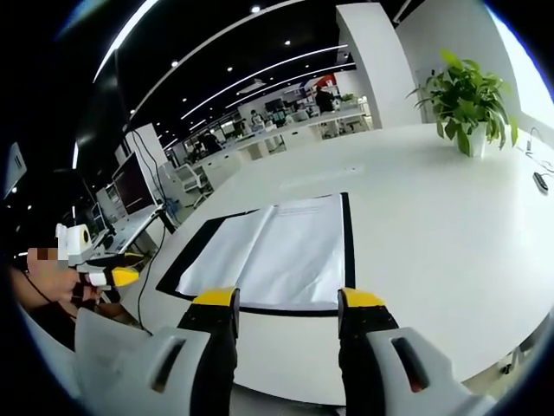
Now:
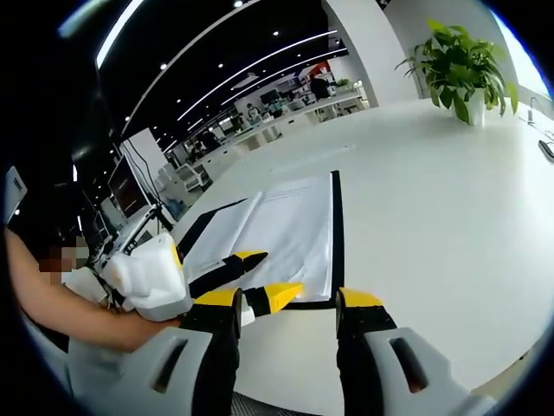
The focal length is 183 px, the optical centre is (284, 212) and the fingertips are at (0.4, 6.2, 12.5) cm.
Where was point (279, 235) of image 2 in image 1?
[293, 250]
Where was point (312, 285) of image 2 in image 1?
[324, 297]
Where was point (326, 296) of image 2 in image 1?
[335, 305]
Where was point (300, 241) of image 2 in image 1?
[314, 257]
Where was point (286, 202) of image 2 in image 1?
[299, 219]
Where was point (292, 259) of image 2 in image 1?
[307, 272]
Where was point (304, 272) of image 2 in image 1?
[317, 285]
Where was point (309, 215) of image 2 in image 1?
[322, 233]
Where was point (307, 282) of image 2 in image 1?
[320, 295]
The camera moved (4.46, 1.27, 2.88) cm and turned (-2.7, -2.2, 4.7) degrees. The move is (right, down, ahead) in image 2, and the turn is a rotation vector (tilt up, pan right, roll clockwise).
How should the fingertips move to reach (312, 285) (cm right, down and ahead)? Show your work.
Match in image 1: (324, 297)
Lens distortion: too large to triangulate
Depth by eye ≈ 19.4 cm
Right of the camera ≈ 3.2 cm
Down from the camera ≈ 8.3 cm
Offset = (right, down, depth) - fingertips = (3.2, 8.3, 19.4) - (0.4, 6.2, 12.5) = (2.8, 2.1, 6.9) cm
Is that point where the fingertips would close? no
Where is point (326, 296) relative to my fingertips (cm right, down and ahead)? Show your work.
Match in image 1: (335, 305)
Lens distortion: too large to triangulate
Depth by eye ≈ 18.0 cm
Right of the camera ≈ 4.6 cm
Down from the camera ≈ 9.2 cm
Offset = (right, down, depth) - fingertips = (4.6, 9.2, 18.0) - (0.4, 6.2, 12.5) = (4.2, 3.0, 5.5) cm
Is that point where the fingertips would close? no
